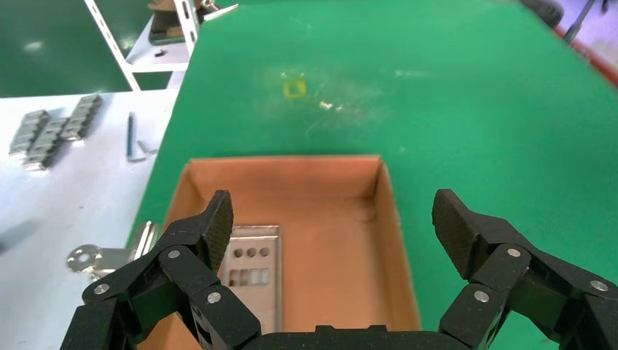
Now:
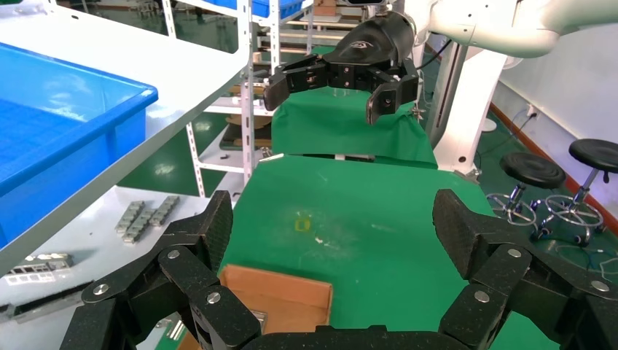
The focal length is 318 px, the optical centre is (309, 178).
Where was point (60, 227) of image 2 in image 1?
out of view
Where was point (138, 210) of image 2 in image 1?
[39, 123]
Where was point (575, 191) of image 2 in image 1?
hidden
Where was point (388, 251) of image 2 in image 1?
[430, 101]
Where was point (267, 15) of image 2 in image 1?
out of view
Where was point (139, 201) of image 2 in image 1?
[37, 111]
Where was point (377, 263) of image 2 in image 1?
[422, 120]
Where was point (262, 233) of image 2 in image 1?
[236, 110]
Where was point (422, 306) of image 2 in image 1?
[508, 165]
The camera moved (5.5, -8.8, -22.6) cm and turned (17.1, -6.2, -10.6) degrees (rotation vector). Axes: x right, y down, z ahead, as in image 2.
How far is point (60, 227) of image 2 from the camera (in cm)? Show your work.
In image 1: out of view, so can't triangulate
Depth by eye ≈ 28.0 cm
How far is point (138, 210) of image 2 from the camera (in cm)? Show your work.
In image 1: (39, 123)
Lens distortion: small
Corrected for the turn = (39, 123) rotated by (-17.1, 6.2, 10.6) degrees = (104, 178)
Shift in x = 104 − 138 = -34 px
Pixels from centre = 104 − 309 = -205 px
Depth = (focal length × move right − pixels from centre × move ahead) / shift = (318 × 5.5 − (-205) × (-22.6)) / (-34) = (1749 − 4633) / (-34) = -2884 / (-34) = 84.8 cm
